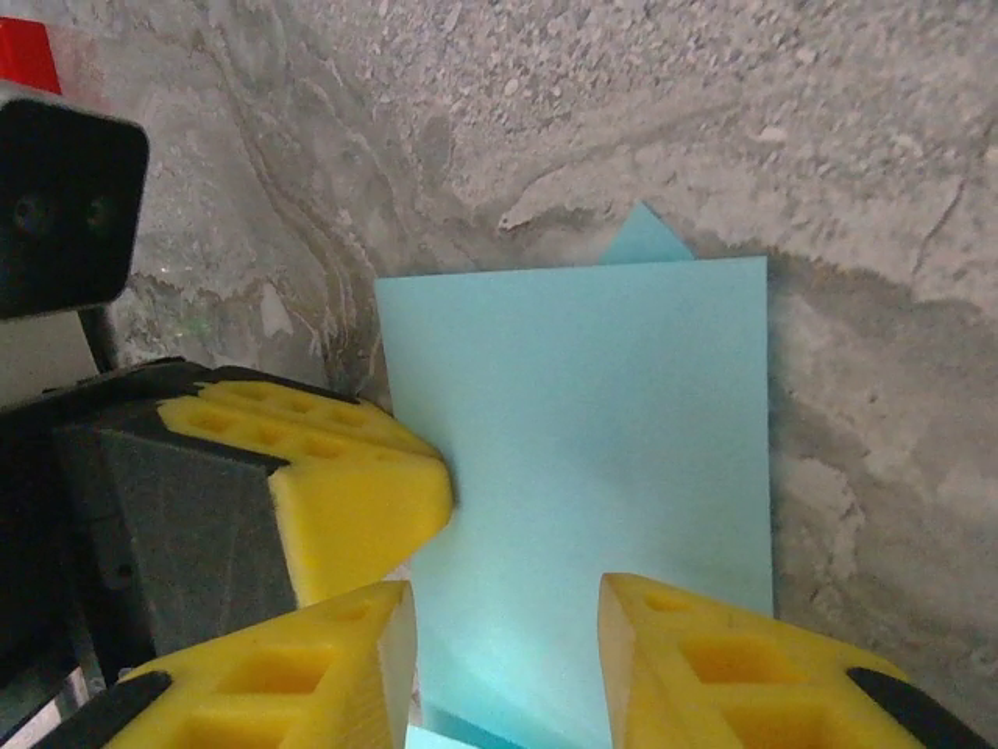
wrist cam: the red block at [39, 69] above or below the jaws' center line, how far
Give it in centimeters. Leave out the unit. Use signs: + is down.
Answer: -8.2
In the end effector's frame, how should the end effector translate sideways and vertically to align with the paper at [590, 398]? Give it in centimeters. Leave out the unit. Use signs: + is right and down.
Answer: (1.4, -2.3)
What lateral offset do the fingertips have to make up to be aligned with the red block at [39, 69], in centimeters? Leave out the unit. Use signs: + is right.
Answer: -24.9
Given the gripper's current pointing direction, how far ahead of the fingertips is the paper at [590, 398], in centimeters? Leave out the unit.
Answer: 2.5
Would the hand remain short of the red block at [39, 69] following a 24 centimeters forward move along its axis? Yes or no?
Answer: yes
